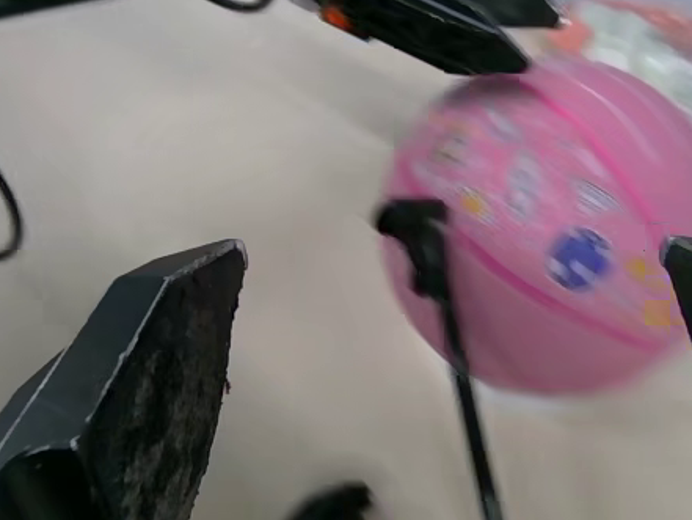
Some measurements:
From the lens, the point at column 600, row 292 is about twenty-six centimetres away.
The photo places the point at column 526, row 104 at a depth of twenty-seven centimetres.
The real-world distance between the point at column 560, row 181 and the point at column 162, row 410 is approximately twenty-three centimetres.
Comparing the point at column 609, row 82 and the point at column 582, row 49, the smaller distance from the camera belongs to the point at column 609, row 82.
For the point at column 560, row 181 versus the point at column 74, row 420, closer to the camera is the point at column 74, row 420.
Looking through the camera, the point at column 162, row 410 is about seven centimetres away.
